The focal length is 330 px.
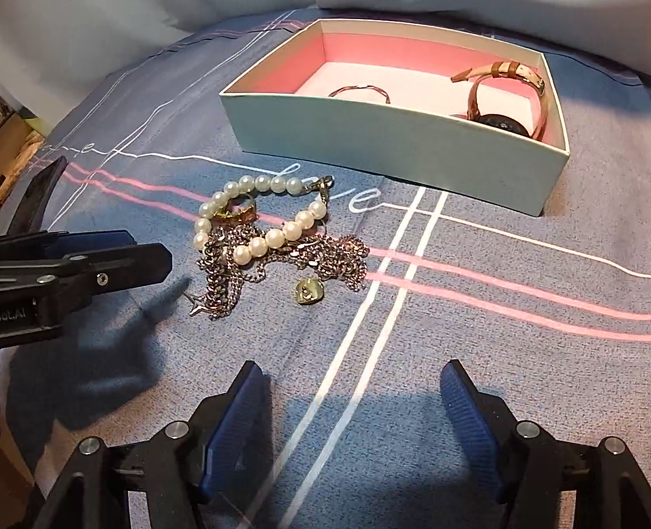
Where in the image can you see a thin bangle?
(358, 91)

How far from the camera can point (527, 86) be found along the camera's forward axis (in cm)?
20.6

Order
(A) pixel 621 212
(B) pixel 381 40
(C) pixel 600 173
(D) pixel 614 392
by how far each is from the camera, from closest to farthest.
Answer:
(D) pixel 614 392
(A) pixel 621 212
(C) pixel 600 173
(B) pixel 381 40

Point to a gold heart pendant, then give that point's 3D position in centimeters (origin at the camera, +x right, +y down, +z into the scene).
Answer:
(309, 291), at (-0.7, 1.3, 14.9)

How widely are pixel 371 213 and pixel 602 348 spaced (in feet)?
0.449

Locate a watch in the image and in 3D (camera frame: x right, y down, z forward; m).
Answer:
[503,97], at (0.147, -0.144, 0.218)

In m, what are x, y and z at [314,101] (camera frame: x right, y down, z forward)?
(-0.007, -0.087, 0.158)

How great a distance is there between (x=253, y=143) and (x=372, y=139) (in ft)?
0.278

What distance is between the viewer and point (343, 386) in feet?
0.408

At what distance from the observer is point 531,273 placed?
0.438ft

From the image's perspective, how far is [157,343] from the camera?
141 mm

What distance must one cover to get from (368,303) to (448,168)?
8.4 centimetres

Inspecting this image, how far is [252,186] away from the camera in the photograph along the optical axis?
183 millimetres

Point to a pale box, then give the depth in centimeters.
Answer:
(393, 133), 15.6 centimeters

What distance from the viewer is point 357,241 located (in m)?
0.165

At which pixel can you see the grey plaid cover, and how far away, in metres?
(563, 309), 0.119 metres

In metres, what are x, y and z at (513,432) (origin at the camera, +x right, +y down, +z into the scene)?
(0.049, 0.044, 0.066)

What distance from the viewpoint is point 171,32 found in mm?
507

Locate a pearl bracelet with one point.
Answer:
(256, 213)

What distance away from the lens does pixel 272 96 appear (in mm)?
164

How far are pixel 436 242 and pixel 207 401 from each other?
12.5cm

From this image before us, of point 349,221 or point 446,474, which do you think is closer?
point 446,474
